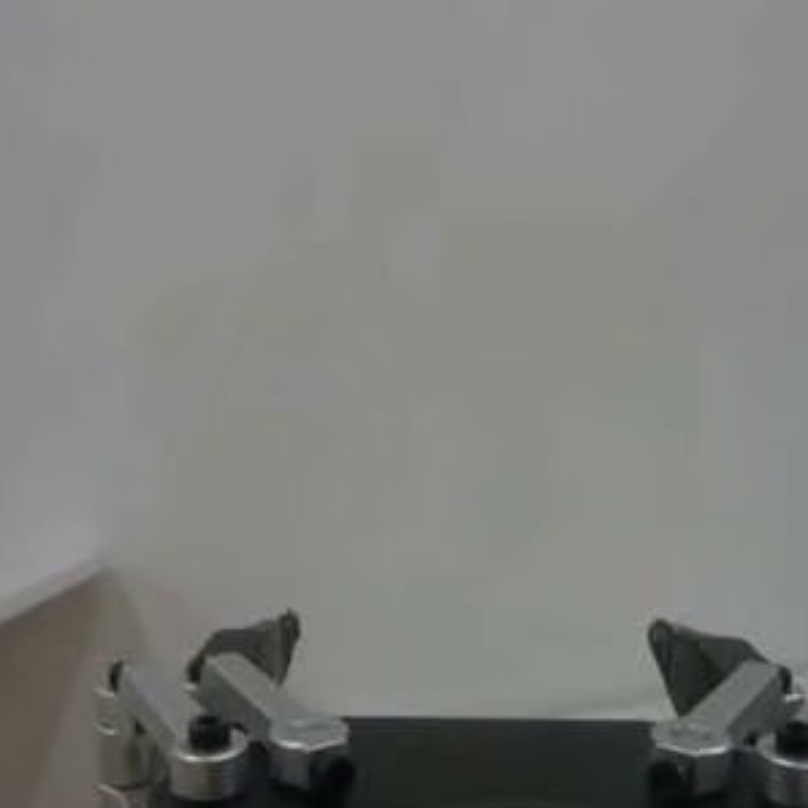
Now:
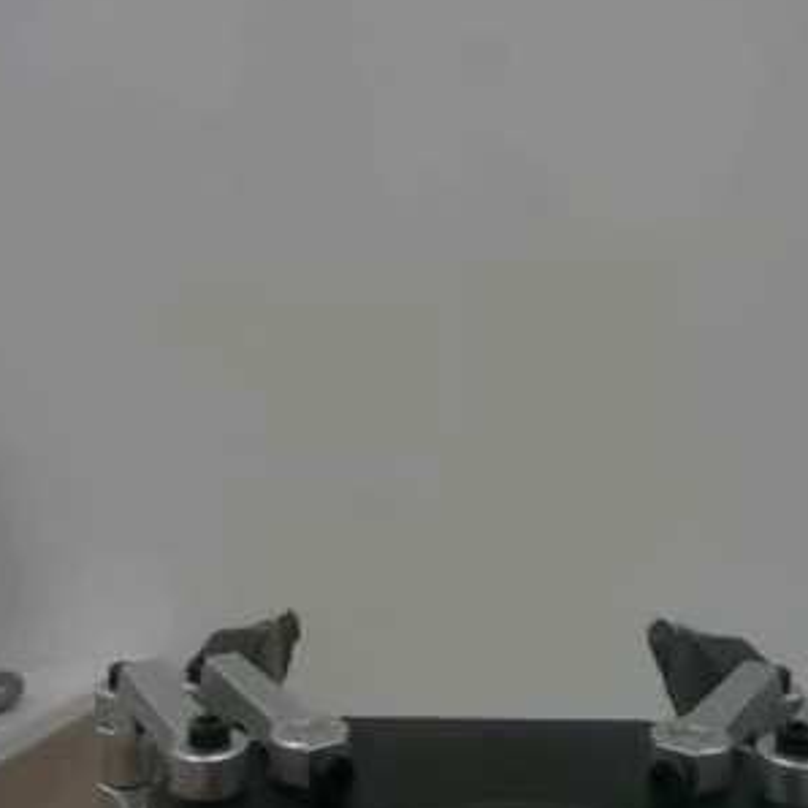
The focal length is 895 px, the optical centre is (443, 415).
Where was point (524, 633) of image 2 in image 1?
[456, 509]
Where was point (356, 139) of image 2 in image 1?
[262, 22]
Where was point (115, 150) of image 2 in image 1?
[13, 44]
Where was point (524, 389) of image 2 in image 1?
[444, 270]
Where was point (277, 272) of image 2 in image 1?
[191, 164]
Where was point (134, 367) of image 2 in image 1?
[52, 268]
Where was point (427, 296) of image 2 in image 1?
[343, 182]
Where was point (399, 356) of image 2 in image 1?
[319, 244]
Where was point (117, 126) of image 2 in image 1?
[14, 17]
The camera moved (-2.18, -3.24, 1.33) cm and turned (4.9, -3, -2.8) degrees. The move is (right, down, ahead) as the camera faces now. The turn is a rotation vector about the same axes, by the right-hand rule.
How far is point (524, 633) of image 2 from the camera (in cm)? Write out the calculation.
Same point in image 1: (456, 509)
Lens distortion: small
With the camera's turn undone = (456, 509) rotated by (-4.9, 3, 2.8) degrees = (497, 589)
Shift in y = 589 - 633 = -44 px
Pixels from centre = 589 - 415 = 174 px
Depth = (focal length × move down - pixels from centre × move ahead) / shift = (895 × (-3.24) - 174 × 1.33) / (-44) = (-2899.8 - 231.42) / (-44) = -3131.22 / (-44) = 71.2 cm
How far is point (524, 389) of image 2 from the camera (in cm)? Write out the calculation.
Same point in image 1: (444, 270)
Lens distortion: small
With the camera's turn undone = (444, 270) rotated by (-4.9, 3, 2.8) degrees = (496, 349)
Shift in y = 349 - 389 = -40 px
Pixels from centre = 349 - 415 = -66 px
Depth = (focal length × move down - pixels from centre × move ahead) / shift = (895 × (-3.24) - (-66) × 1.33) / (-40) = (-2899.8 - (-87.78)) / (-40) = -2812.02 / (-40) = 70.3 cm
